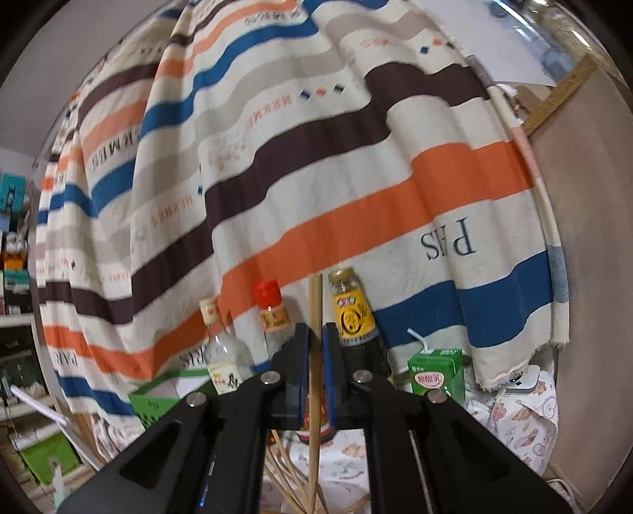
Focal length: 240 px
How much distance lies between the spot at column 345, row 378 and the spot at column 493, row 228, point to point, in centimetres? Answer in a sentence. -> The actual distance between the spot at column 345, row 378 and the spot at column 493, row 228 is close to 20.8 centimetres.
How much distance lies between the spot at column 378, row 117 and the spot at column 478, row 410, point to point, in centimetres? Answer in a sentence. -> The actual distance between the spot at column 378, row 117 and the spot at column 478, row 410 is close to 43.0 centimetres.
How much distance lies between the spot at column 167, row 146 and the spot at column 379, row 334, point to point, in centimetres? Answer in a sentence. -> The actual distance between the spot at column 167, row 146 and the spot at column 379, row 334 is close to 47.8 centimetres.
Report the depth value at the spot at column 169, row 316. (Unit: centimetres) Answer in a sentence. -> In camera coordinates, the spot at column 169, row 316 has a depth of 37.0 centimetres.
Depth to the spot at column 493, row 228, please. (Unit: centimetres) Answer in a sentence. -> The depth of the spot at column 493, row 228 is 18.4 centimetres.
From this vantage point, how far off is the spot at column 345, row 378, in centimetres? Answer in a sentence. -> The estimated depth of the spot at column 345, row 378 from the camera is 7.6 centimetres.
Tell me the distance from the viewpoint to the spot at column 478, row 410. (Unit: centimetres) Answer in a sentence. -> The depth of the spot at column 478, row 410 is 23.2 centimetres.
